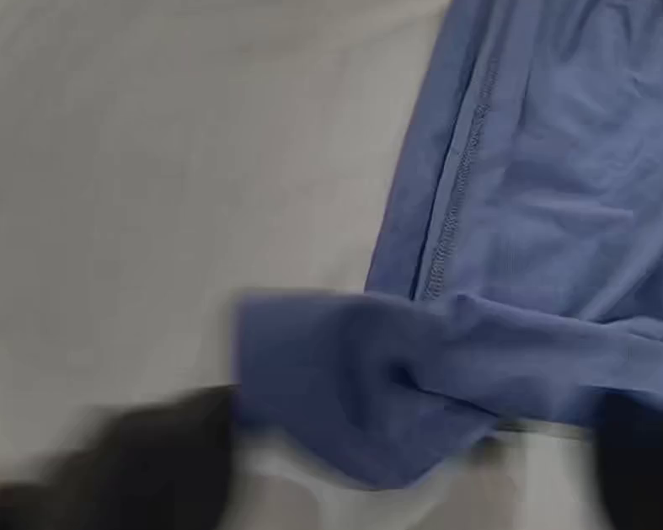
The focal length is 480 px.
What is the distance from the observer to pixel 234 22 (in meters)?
0.196

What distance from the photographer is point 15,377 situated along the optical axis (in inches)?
5.53

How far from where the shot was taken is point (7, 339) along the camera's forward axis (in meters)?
0.144

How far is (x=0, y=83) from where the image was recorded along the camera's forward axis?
174 mm
